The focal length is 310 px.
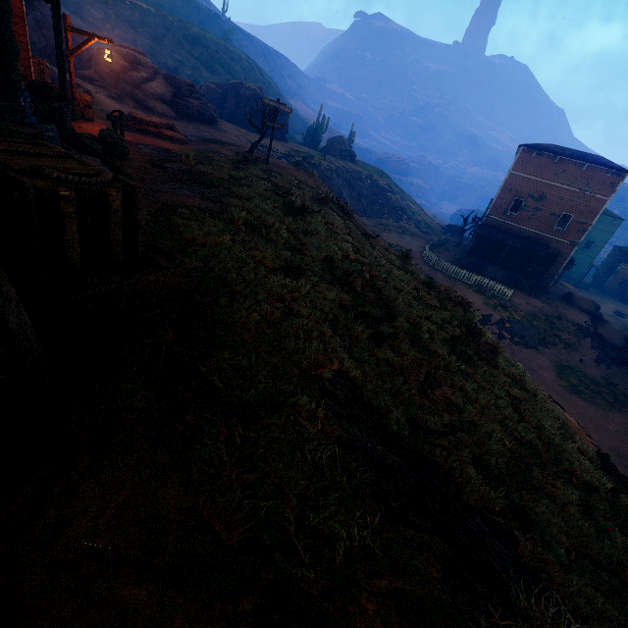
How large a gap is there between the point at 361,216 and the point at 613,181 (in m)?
23.8

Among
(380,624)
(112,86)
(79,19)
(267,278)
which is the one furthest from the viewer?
(79,19)

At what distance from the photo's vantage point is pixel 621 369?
83.3ft

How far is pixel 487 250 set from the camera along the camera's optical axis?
31.2 m

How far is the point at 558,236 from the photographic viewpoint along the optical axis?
28.2 meters

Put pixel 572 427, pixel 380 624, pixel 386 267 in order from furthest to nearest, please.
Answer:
pixel 386 267
pixel 572 427
pixel 380 624

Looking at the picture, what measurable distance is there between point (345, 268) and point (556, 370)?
21.9 m

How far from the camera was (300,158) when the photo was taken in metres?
37.2

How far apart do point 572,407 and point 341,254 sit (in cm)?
1809

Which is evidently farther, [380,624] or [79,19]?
[79,19]

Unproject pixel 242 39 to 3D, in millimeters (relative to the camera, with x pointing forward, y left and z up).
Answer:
(76688, 17375, 66982)

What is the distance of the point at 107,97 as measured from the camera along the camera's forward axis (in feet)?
72.3

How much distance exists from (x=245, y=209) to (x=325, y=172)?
33.1 meters

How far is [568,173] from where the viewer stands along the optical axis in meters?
26.5

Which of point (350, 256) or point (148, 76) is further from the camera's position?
point (148, 76)

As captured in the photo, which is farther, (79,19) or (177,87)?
(79,19)

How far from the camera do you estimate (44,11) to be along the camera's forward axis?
77.6ft

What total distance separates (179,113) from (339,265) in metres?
26.2

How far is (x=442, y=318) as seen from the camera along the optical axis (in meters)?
9.26

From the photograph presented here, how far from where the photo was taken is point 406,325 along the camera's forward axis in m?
7.16

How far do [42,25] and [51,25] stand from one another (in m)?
1.17

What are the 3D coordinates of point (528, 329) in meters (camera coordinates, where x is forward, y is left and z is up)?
(24.03, -16.41, -1.16)

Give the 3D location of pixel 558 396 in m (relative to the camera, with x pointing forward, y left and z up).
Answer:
(18.77, -14.63, -4.96)
